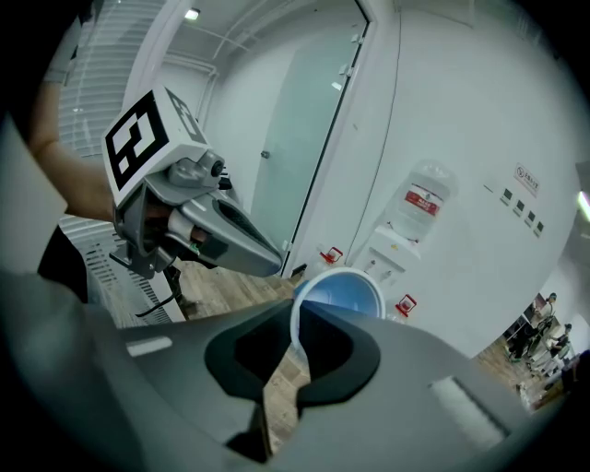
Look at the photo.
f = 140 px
Now find how far the spot at (375,325) is from the spot at (248,185). Measure in centimetres.
191.0 cm
For this image, is the camera closer to the spot at (338,123) or not, when compared with the spot at (345,142)?
Yes
How much distance separates the camera from the spot at (375,325) (centimetres)?
6.2 cm
Estimate the camera's range to the spot at (392,122). Measure in centimetres.
68.5 cm
Any idea how far the spot at (356,210) is from the spot at (345,142) (centimetres)?
50.3 cm
Along the viewing direction, how far away is the spot at (248,185) (centimetres)?
172.0 cm
